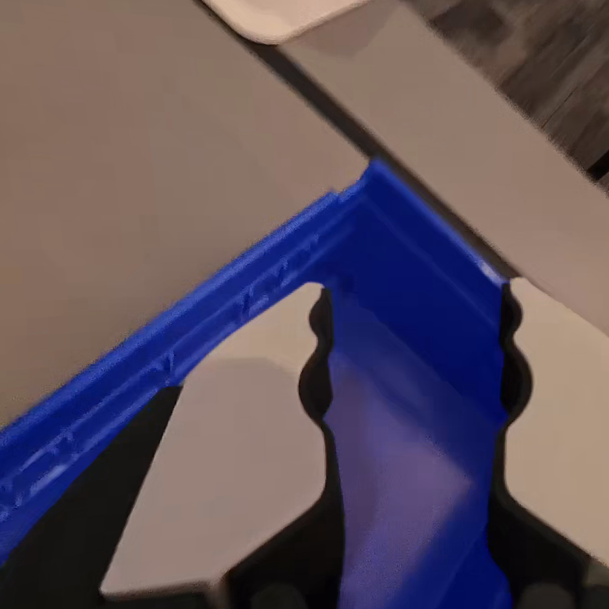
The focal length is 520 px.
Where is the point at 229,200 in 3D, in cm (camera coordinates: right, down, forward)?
(-4.4, -6.8, 37.1)

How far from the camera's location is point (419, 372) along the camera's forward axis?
34.5cm

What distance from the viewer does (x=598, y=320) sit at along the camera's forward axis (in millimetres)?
402

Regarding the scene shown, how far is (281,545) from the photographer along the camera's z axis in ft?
0.227

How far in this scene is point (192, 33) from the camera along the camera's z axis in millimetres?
423

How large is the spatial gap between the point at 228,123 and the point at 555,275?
0.932 feet

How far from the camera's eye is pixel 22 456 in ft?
0.683

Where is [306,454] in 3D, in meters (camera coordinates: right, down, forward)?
(0.001, 0.023, 0.081)

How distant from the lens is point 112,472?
8.4 cm

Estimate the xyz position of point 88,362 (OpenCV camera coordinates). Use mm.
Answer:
(-109, 32, 311)

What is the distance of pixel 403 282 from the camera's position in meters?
0.315

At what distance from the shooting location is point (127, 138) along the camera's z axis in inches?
14.70

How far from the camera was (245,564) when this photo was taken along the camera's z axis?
67 millimetres
